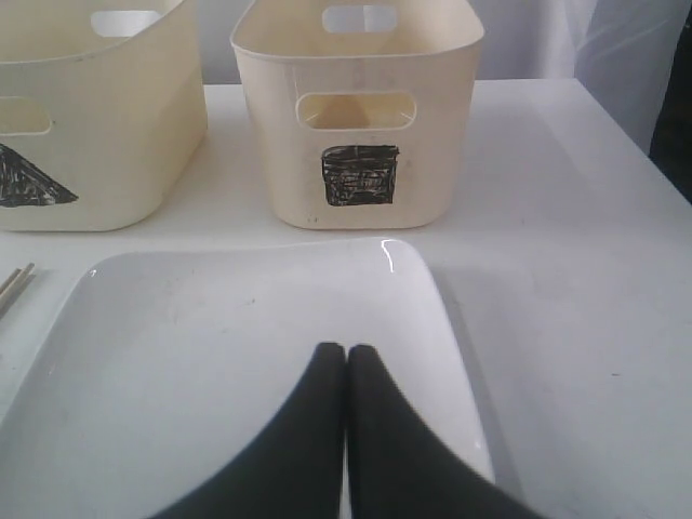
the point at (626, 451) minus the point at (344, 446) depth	18cm
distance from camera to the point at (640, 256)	41cm
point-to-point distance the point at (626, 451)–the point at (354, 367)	24cm
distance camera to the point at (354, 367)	10cm
